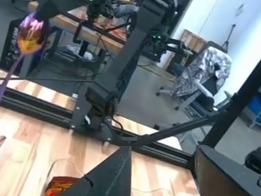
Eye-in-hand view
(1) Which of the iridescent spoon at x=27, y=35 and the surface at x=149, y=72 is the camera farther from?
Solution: The surface at x=149, y=72.
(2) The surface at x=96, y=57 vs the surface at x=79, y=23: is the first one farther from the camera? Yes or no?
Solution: Yes.
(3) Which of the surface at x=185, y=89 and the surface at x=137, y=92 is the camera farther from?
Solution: The surface at x=137, y=92.
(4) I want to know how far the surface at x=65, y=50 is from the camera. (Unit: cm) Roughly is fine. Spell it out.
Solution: Three hundred twenty-three centimetres.
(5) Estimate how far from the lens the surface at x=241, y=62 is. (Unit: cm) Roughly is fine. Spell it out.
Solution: Four hundred forty-one centimetres.
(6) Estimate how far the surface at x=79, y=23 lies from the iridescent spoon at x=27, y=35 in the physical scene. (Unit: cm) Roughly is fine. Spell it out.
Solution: One hundred fifty-six centimetres.
